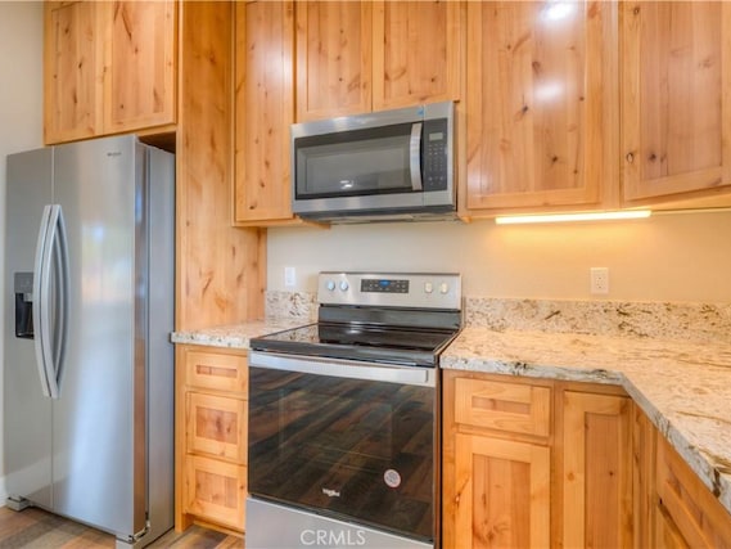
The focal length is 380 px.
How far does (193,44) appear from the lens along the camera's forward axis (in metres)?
1.78

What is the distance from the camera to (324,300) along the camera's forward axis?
79.5 inches

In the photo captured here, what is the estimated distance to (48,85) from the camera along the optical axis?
205cm

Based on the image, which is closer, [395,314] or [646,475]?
[646,475]

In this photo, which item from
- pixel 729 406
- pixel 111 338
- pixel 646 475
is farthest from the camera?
pixel 111 338

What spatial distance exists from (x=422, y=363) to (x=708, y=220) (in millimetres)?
1298

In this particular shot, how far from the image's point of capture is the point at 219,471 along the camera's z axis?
168 cm

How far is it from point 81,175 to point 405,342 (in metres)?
1.58

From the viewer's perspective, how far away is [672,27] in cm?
117

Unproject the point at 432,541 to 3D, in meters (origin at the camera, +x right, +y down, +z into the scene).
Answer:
(0.22, 0.89, 1.27)

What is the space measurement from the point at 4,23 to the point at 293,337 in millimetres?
2180

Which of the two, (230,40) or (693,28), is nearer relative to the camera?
(693,28)

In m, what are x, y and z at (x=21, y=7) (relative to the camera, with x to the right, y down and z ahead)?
(-1.79, -1.39, 2.00)

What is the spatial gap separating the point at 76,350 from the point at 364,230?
4.70 ft

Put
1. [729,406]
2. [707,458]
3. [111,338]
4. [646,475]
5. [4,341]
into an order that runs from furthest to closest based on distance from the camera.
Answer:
1. [4,341]
2. [111,338]
3. [646,475]
4. [729,406]
5. [707,458]

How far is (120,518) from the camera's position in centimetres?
160

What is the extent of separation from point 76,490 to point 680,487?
2201 millimetres

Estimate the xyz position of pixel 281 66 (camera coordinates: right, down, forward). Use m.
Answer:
(-0.41, -1.01, 1.86)

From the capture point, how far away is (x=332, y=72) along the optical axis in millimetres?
1772

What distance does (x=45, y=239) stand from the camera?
1.73 meters

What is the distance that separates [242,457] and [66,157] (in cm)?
154

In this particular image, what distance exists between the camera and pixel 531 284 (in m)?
1.76

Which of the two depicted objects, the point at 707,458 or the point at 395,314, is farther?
the point at 395,314
